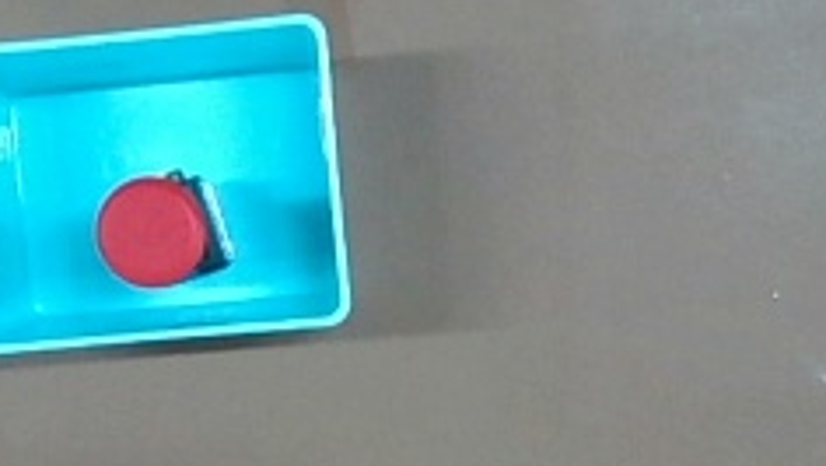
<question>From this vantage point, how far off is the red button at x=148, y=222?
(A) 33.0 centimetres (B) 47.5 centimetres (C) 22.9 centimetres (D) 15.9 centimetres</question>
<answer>B</answer>
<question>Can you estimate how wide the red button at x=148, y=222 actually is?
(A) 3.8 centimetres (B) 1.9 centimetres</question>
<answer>A</answer>
